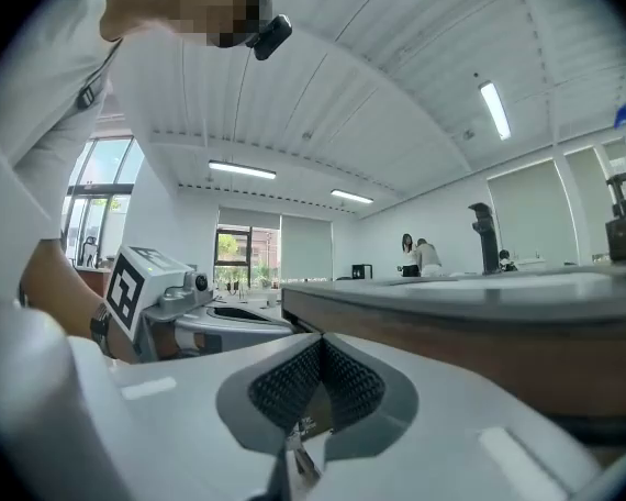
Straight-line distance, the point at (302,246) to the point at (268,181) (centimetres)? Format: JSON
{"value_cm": 213.9}

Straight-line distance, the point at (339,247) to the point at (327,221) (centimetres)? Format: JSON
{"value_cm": 96.8}

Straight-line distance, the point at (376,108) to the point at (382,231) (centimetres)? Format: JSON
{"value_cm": 360.3}

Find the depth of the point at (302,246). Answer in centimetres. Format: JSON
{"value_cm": 508.2}

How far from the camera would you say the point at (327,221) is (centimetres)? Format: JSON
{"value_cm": 548.1}

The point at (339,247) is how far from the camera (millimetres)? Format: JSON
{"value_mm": 5412}

